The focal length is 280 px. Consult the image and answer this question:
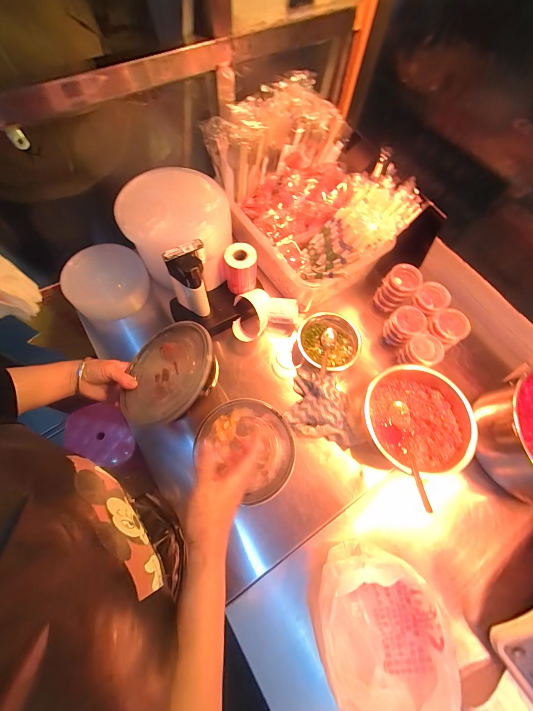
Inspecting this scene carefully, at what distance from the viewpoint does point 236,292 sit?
624mm

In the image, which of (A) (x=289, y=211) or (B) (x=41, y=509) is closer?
(B) (x=41, y=509)

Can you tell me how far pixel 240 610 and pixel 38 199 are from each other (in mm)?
1321

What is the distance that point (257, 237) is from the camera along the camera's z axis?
606 mm

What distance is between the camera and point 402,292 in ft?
2.01

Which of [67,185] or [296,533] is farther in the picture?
[67,185]

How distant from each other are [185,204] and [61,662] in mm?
640

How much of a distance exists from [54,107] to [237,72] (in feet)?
1.24

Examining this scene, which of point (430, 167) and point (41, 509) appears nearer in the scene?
point (41, 509)

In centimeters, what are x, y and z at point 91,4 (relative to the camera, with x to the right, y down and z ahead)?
(-31.2, -62.7, 50.2)

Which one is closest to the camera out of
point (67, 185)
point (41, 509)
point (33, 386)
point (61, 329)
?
point (41, 509)

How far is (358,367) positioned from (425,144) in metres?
0.59

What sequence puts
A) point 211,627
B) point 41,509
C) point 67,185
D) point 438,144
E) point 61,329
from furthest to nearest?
point 61,329 > point 438,144 > point 67,185 > point 211,627 > point 41,509

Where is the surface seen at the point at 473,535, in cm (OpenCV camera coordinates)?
(38.3, 33.2, 51.9)

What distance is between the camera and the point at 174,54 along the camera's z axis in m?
0.46

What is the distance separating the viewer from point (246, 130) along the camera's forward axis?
55.3cm

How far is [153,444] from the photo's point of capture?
56.5 centimetres

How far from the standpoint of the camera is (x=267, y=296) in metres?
0.61

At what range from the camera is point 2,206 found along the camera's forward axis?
1.926 feet

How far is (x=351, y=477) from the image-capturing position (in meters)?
0.54

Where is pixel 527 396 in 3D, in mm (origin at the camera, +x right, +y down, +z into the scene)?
(455, 71, 491)

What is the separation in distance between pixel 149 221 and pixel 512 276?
36.40 inches

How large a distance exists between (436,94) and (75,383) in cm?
110.4
